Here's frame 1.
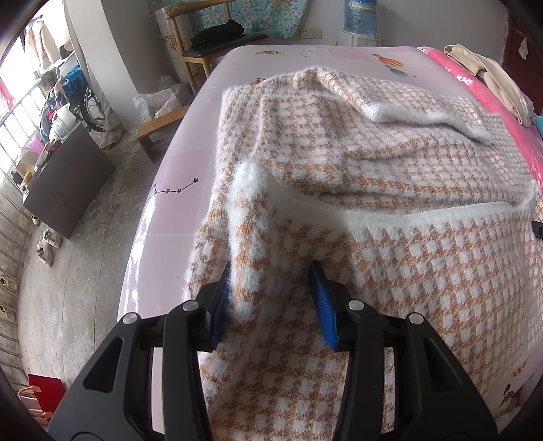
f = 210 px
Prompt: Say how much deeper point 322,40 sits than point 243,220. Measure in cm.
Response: 109.7 cm.

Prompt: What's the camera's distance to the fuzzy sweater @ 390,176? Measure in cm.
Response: 12.5 cm.

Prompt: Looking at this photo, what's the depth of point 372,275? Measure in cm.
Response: 10.6 cm.

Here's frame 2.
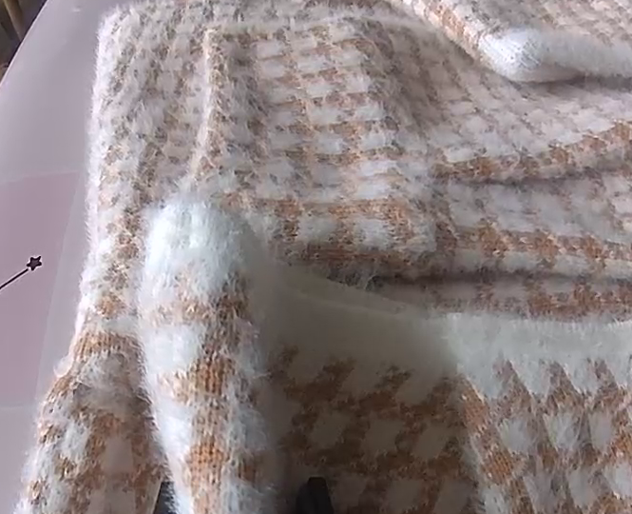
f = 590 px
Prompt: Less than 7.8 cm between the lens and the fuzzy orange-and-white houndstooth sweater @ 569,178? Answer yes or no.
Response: No.

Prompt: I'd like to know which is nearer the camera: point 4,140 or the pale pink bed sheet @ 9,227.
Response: The pale pink bed sheet @ 9,227.

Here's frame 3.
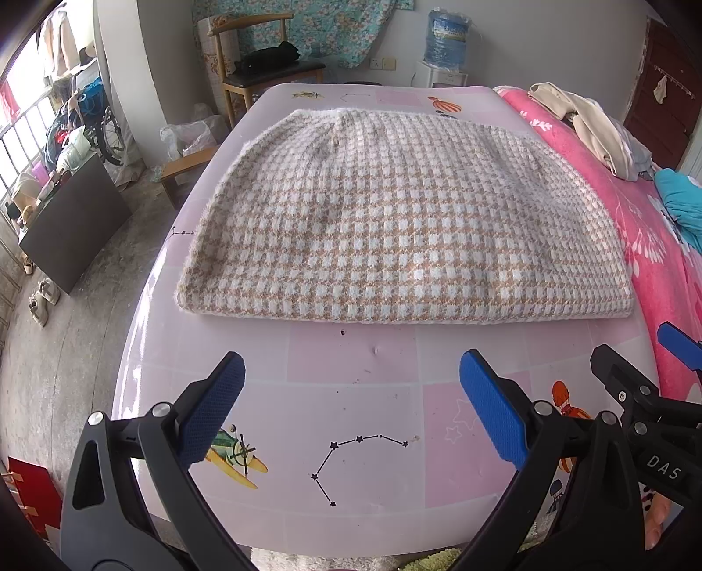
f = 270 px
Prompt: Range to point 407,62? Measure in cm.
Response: 130.5 cm.

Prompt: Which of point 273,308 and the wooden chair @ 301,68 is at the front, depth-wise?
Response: Point 273,308.

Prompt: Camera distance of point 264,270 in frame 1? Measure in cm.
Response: 9.3 cm.

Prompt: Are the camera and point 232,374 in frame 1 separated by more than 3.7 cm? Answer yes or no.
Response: Yes.

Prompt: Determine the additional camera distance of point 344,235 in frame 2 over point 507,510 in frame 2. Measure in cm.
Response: 3.3 cm.

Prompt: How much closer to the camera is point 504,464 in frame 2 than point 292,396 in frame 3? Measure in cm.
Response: 6.6 cm.

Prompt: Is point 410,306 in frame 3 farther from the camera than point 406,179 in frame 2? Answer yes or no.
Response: Yes.

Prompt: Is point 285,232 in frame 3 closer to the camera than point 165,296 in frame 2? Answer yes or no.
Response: No.

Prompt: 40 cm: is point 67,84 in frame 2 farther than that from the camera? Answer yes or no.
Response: No.

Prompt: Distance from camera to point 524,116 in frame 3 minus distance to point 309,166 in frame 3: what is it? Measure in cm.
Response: 21.4 cm.

